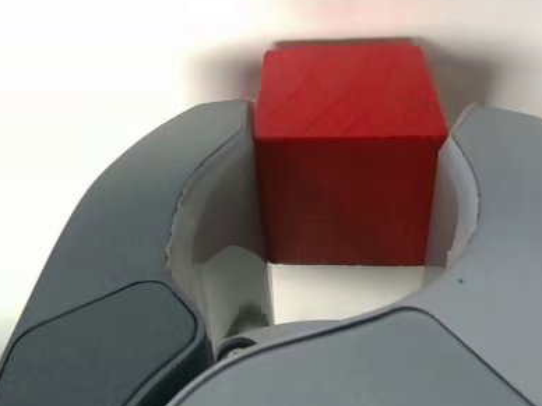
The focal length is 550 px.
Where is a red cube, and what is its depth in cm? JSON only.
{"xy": [347, 151], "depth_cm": 10.9}
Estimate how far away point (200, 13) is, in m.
0.148
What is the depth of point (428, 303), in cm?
6.3
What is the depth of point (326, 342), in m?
0.060
